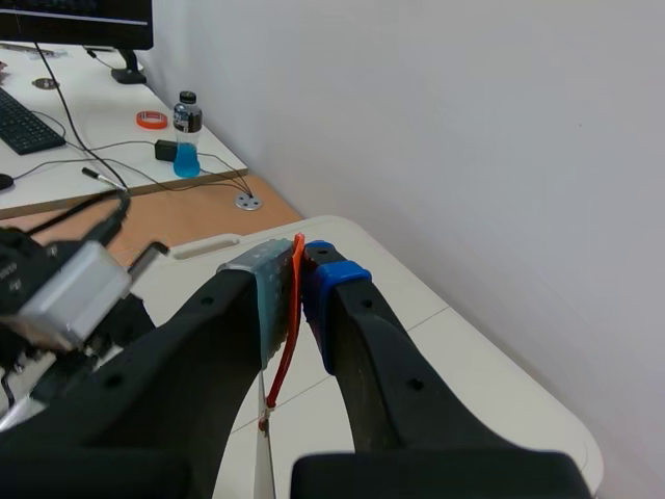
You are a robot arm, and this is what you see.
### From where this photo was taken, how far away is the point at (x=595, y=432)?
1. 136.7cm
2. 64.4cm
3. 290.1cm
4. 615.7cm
2

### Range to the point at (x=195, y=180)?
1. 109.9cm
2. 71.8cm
1

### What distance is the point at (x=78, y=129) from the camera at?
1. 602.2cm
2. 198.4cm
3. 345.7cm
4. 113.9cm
4

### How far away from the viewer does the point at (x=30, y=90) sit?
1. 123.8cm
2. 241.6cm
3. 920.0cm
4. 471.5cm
1

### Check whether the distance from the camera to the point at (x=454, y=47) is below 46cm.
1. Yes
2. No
2

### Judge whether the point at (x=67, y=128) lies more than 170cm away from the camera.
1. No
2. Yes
1

